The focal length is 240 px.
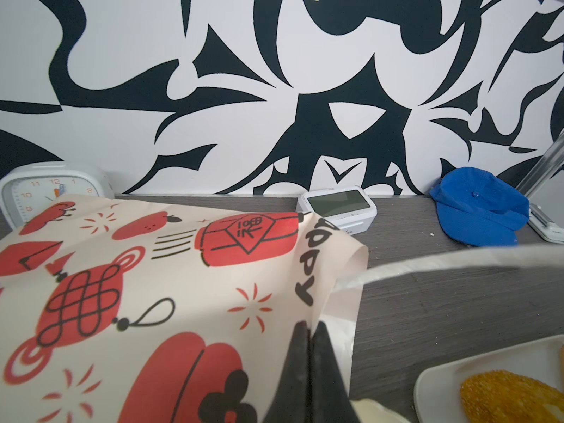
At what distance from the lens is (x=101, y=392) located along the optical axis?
0.392ft

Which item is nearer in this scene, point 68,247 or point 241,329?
point 241,329

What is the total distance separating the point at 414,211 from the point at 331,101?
289 millimetres

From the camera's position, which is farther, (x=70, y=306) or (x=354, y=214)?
(x=354, y=214)

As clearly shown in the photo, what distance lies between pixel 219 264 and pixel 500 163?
0.757 meters

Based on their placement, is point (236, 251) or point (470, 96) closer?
point (236, 251)

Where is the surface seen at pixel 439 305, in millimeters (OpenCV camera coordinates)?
(237, 132, 335)

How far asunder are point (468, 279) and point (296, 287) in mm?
406

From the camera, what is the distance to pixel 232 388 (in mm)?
107

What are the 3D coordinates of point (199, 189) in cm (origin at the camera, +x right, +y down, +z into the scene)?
(-15.5, -4.0, 47.4)

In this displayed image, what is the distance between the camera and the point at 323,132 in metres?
0.438

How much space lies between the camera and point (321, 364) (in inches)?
2.86

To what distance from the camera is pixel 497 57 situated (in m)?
0.392

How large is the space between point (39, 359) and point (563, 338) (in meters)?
0.563

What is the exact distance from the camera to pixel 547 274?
1.326 ft

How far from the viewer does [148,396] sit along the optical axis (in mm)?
113

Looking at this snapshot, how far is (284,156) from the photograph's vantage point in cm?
45.7
